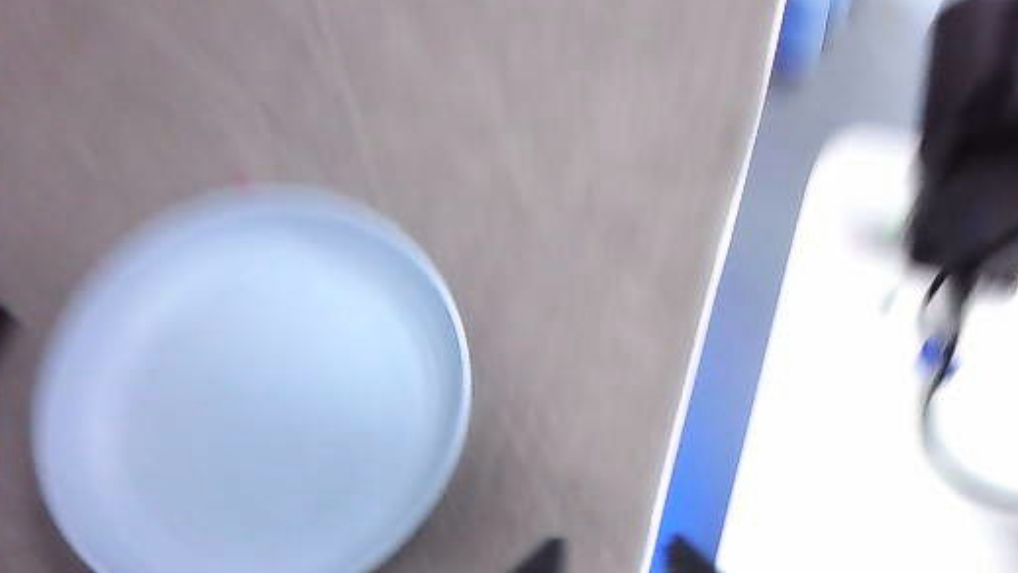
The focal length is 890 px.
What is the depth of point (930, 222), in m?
0.425
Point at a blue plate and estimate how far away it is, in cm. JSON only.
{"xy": [250, 428], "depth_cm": 42.8}
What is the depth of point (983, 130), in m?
0.365
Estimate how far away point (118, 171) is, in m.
0.480
